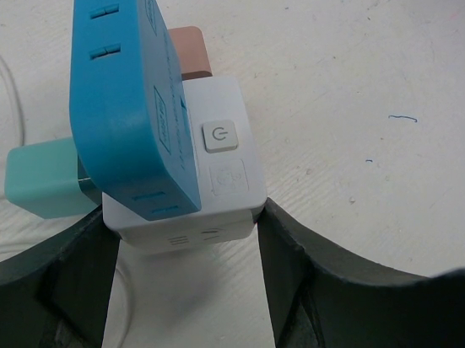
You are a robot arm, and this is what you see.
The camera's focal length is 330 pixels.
If someone named the wrong side of the teal plug seen at (44, 179) for the blue plug seen at (124, 87) from the camera's view, which side would a correction say: left or right? right
Would pushing the white cube socket away from the blue plug seen at (124, 87) send it rightward in this image? yes
For someone standing behind the camera and facing the same way, is the pinkish-brown plug seen at (191, 49) to their left or right of the teal plug seen at (44, 179)? right
If a depth image from this camera shows near things brighter, would the white cube socket appear brighter than the blue plug seen at (124, 87)? no
